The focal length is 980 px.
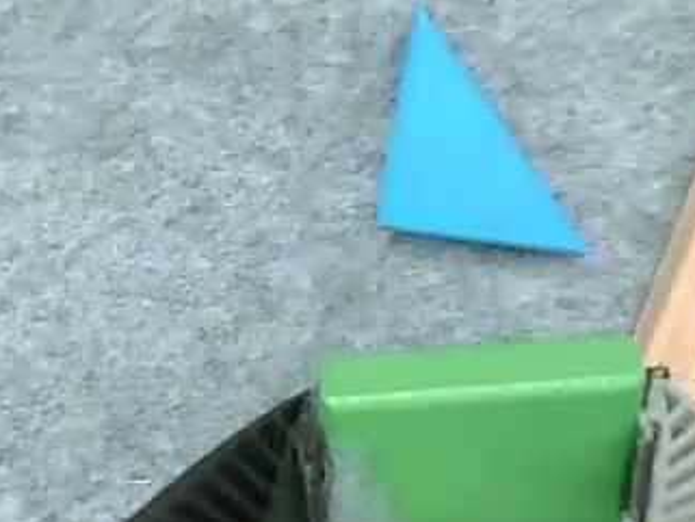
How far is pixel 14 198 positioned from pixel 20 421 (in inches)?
1.71

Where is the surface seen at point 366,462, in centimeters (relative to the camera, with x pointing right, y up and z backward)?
(0.2, -2.5, -12.2)

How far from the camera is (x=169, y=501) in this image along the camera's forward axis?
10.4cm

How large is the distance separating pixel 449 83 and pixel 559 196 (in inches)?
1.17

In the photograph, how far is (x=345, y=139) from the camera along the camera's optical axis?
0.157 metres

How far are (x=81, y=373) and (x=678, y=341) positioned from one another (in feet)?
0.343

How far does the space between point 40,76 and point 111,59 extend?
12 millimetres

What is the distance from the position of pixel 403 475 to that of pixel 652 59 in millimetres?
75

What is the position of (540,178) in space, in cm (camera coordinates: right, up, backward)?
(3.0, 1.3, -15.0)

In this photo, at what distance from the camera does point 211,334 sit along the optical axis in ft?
0.570

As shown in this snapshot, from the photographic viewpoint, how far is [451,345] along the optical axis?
0.567 ft

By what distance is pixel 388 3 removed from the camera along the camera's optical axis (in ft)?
0.484

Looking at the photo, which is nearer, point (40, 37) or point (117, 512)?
point (40, 37)

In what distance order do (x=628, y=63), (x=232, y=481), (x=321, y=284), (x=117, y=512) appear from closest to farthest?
(x=232, y=481)
(x=628, y=63)
(x=321, y=284)
(x=117, y=512)

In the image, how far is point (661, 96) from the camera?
0.494ft

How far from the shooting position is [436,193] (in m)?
0.150

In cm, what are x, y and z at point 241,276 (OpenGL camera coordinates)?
(-1.8, -0.3, -16.9)

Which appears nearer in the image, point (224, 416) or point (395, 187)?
point (395, 187)

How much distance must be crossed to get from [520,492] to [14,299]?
0.095 m

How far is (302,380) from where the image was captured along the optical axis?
17.7cm

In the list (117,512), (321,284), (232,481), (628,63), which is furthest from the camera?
(117,512)

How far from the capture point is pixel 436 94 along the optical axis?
14.4 centimetres

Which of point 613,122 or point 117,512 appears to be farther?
point 117,512
